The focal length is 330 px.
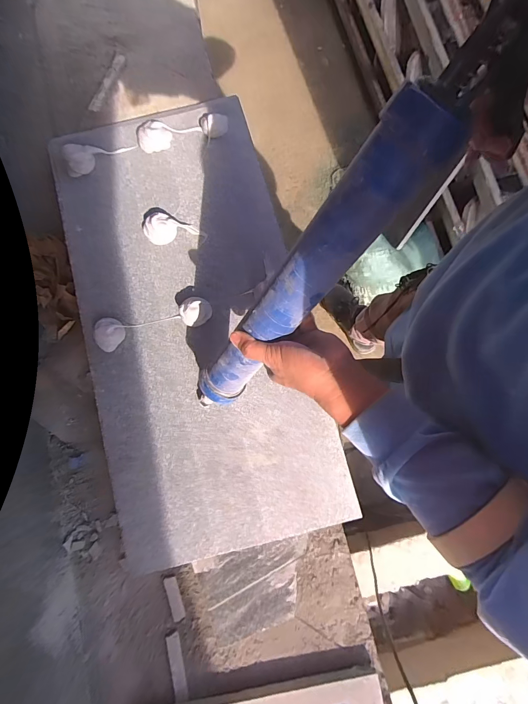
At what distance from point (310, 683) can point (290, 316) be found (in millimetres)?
526

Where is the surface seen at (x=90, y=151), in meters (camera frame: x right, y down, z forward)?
(-0.306, -0.353, 0.589)

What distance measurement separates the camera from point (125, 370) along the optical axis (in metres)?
0.535

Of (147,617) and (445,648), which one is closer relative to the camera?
(147,617)

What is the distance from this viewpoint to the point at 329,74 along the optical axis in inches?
61.34

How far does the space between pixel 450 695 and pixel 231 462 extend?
3.838 feet

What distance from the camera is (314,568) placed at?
516 mm

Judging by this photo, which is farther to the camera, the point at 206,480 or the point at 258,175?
the point at 258,175

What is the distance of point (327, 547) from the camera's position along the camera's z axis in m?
0.518

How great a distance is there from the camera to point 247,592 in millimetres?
495

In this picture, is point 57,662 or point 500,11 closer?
point 500,11

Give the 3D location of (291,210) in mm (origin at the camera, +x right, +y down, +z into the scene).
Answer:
(120, -613, 1444)

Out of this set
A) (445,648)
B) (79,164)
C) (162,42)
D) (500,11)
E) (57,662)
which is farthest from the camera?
(445,648)

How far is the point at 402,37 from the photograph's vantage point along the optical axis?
1249mm

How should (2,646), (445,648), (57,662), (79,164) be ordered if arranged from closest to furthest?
(2,646) < (57,662) < (79,164) < (445,648)

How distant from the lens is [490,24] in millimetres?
183

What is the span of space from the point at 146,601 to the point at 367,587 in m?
0.696

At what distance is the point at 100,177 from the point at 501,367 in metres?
0.669

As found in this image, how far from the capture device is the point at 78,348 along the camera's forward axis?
1.884 ft

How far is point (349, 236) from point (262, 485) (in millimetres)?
378

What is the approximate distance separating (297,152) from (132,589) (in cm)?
161.3

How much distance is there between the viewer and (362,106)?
150.8cm

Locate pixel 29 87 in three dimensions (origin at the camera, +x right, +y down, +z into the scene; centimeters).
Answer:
(-48.3, -54.5, 68.8)
